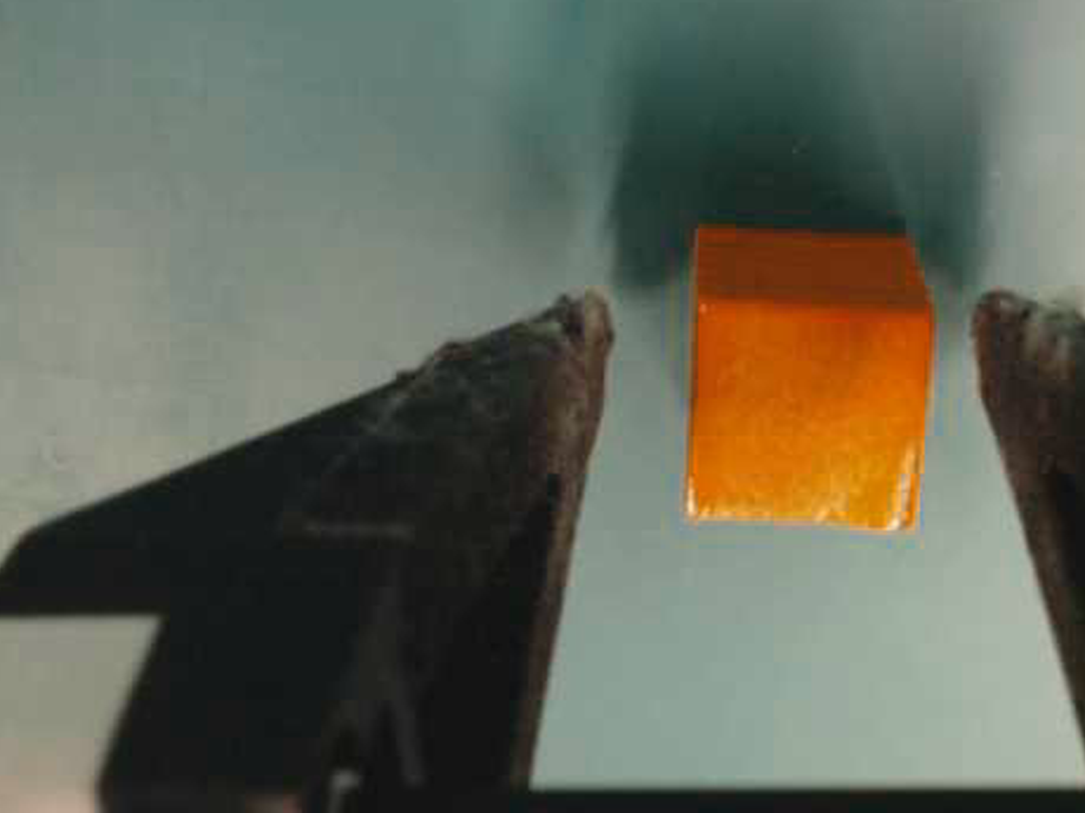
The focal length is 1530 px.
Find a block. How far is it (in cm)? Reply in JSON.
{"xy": [810, 375], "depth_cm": 15.6}
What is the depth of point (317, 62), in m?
0.171
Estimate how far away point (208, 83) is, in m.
0.171
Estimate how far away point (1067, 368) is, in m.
0.135
